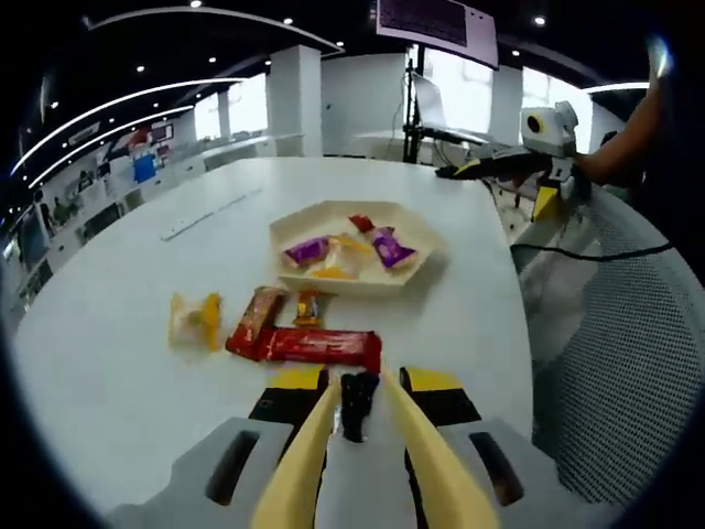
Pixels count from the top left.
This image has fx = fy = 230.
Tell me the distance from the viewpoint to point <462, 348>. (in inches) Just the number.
7.0

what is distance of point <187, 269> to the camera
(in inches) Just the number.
10.4

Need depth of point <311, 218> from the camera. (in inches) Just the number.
13.3

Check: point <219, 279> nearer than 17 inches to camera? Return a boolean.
true

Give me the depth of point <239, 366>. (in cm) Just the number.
15.9

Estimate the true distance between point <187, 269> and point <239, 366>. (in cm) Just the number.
19.7

